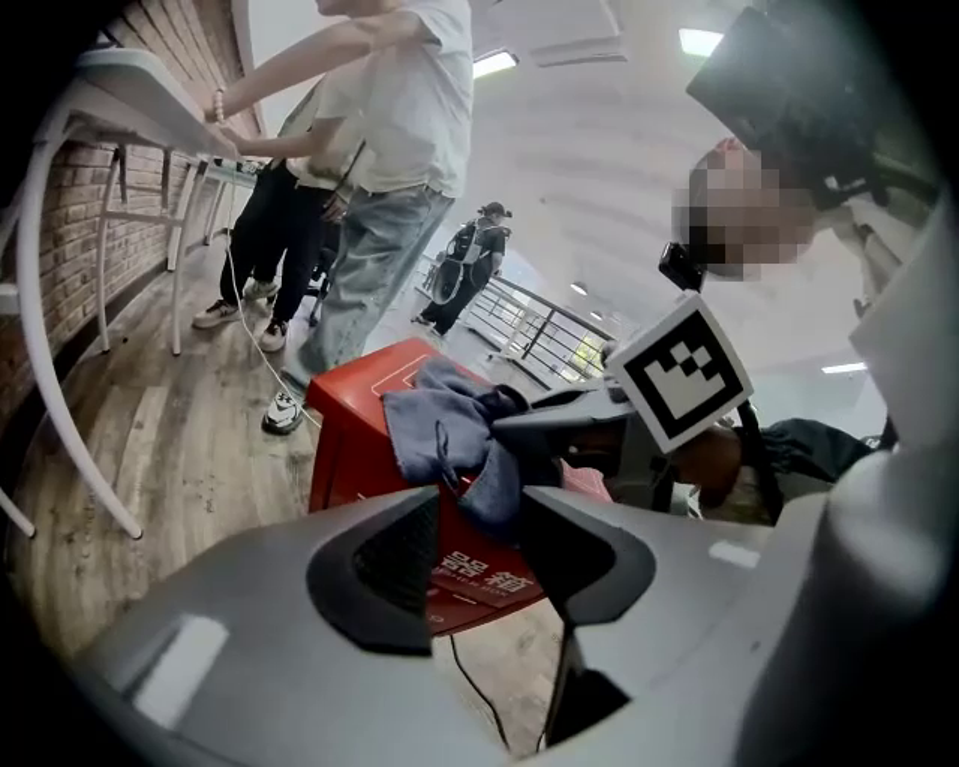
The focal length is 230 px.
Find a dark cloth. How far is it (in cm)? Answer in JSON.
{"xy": [438, 421], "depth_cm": 19.1}
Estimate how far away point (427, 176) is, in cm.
48.3
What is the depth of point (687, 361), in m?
0.096
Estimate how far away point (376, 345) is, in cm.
152.9
